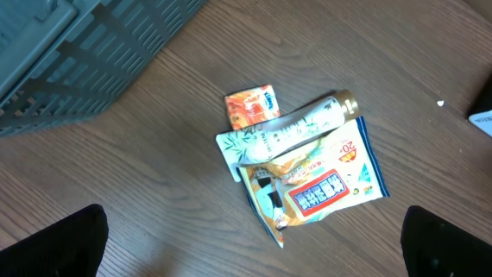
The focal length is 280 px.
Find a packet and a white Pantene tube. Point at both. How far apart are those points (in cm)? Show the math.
Packet: at (323, 178), depth ≈ 41.7 cm
White Pantene tube: at (252, 144), depth ≈ 41.1 cm
Difference across the image ≈ 11.7 cm
Depth difference = 41.7 - 41.1 = 0.6 cm
Total distance = sqrt(difference across the image^2 + depth difference^2) = sqrt(11.7^2 + 0.6^2) = 11.7 cm
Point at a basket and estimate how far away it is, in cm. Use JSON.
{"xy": [75, 23], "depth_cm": 19.2}
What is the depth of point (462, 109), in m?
0.477
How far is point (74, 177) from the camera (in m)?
0.419
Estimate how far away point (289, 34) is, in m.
0.454
